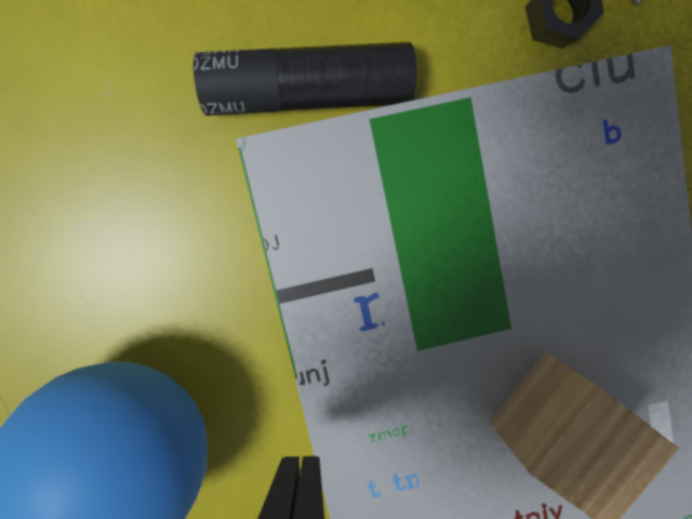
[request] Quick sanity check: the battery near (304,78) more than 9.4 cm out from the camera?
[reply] yes
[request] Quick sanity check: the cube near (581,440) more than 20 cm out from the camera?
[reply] no
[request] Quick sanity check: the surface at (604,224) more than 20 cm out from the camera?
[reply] no
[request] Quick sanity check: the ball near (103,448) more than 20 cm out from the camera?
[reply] no
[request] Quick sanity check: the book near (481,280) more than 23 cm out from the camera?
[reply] no
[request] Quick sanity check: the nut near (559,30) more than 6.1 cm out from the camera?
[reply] yes
